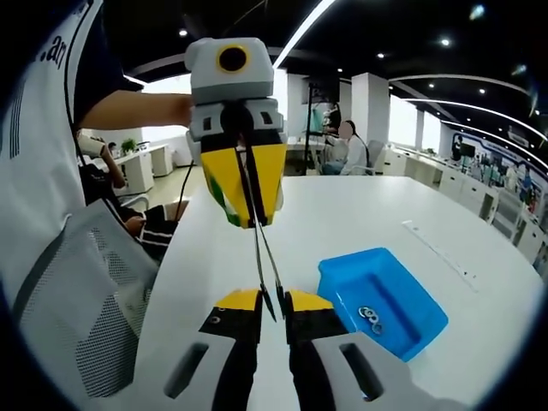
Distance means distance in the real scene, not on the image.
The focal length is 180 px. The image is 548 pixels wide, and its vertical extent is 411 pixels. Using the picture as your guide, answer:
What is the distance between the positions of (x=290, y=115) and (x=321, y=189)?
3.839 m

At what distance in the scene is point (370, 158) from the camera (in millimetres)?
2033

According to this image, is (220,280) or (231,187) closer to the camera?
(231,187)

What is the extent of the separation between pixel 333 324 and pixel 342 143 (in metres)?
2.276

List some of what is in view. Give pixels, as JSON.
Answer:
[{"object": "tweezers", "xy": [259, 257]}]

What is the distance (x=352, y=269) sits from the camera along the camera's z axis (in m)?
0.245

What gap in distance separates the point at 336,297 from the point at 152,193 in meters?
3.267

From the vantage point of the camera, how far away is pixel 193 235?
364 mm

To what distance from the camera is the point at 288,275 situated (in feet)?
0.896

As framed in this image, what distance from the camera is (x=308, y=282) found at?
0.258 meters

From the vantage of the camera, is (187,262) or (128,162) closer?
(187,262)

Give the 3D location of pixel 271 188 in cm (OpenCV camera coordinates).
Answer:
(-0.2, -1.1, 9.3)

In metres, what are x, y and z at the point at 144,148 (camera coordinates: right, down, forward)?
(-2.987, -1.385, 3.149)

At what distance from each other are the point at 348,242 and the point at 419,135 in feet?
20.548

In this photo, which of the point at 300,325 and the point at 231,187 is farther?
the point at 231,187

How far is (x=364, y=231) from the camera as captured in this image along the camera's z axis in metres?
0.384

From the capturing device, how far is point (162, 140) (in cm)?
361.0

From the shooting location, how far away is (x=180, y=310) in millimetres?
196
